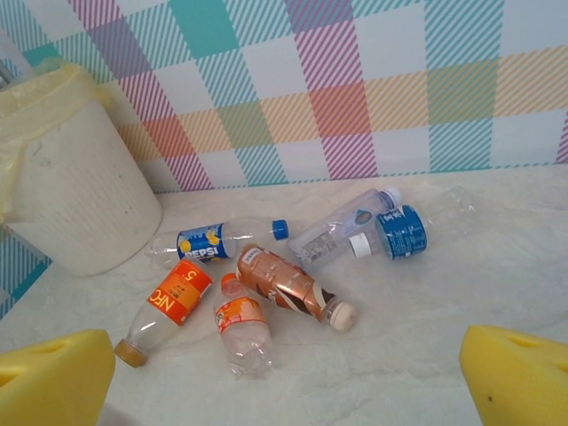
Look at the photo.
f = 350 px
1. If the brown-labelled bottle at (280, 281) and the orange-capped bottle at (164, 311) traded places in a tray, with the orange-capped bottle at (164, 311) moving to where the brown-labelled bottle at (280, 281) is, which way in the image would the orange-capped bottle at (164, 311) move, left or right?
right
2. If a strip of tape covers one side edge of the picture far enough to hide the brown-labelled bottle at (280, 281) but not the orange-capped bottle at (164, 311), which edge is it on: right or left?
right
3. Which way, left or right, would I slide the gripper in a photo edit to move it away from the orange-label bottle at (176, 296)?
right
